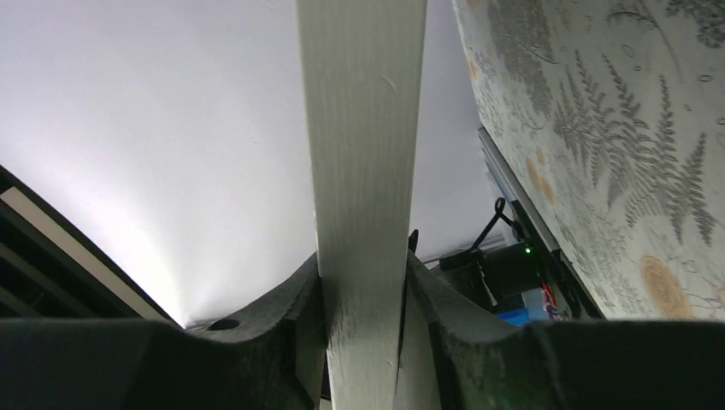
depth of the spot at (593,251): 11.3 in
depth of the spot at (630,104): 6.7 in
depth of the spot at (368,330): 4.8 in
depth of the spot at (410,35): 3.0 in
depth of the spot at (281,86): 25.5 in
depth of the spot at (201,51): 24.0 in
